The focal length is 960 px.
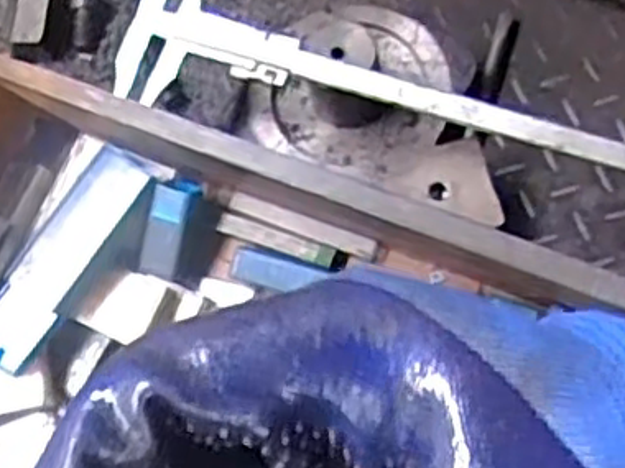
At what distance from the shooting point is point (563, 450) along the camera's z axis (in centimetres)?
17.8

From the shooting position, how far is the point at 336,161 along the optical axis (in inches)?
24.99

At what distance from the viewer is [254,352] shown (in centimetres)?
18.2

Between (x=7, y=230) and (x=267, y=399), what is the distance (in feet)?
1.403

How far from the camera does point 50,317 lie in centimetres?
56.1

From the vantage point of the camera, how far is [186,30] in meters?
0.599

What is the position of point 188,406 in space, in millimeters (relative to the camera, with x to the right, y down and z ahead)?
(-22, 31, 178)

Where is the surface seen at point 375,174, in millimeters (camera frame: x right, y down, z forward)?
(42, -39, 625)

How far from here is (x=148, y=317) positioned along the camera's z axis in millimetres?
571

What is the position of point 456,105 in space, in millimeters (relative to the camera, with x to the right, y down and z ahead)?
(86, -76, 564)

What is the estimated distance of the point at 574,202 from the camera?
0.625 meters

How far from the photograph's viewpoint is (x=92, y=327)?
1.872 ft

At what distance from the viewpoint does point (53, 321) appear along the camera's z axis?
0.559 m
